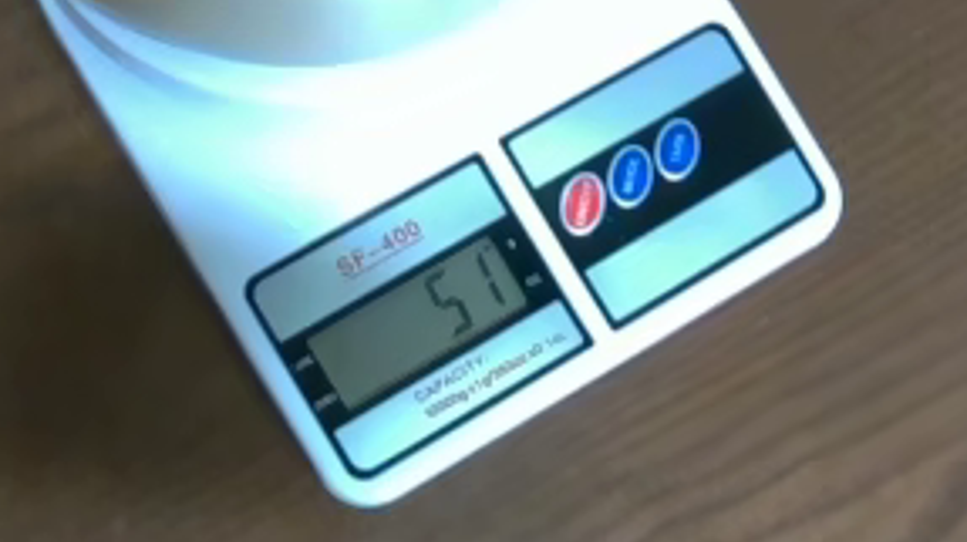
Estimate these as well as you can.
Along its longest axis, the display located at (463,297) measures 5cm.
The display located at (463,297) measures 2cm across.
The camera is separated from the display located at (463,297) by 27cm.
